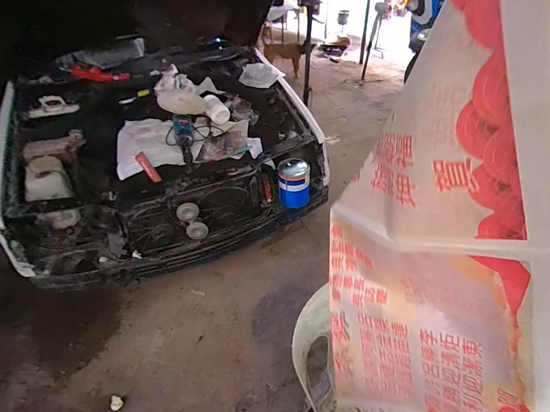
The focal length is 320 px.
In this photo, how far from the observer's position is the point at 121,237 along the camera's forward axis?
1.568 meters

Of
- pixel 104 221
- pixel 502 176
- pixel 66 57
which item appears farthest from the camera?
pixel 66 57

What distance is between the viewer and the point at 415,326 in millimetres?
409

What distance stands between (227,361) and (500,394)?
4.779ft

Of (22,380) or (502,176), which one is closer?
(502,176)

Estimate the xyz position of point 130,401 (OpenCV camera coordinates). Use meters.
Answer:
(-0.646, 0.882, 1.525)

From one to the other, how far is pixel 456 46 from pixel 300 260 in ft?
5.835

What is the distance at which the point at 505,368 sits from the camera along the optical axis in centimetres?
34.1

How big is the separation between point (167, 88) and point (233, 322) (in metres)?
1.341

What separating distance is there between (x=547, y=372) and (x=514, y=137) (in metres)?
0.262

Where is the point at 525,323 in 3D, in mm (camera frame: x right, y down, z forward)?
(247, 116, 293)

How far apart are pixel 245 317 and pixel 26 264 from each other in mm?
991

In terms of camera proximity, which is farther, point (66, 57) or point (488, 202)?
point (66, 57)

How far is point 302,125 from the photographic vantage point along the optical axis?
6.112 ft

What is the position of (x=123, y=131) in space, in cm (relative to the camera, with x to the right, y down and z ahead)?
(-85.5, -42.6, 192.8)

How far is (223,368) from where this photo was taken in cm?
159.2

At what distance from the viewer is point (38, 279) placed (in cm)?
145.3

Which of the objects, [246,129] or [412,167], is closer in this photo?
[412,167]

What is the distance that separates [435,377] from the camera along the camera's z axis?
1.363ft

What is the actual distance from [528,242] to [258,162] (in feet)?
4.699

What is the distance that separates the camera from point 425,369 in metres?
0.422

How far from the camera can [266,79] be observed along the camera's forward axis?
217.0 cm

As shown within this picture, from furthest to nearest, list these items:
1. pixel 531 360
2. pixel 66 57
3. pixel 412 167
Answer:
pixel 66 57 → pixel 531 360 → pixel 412 167
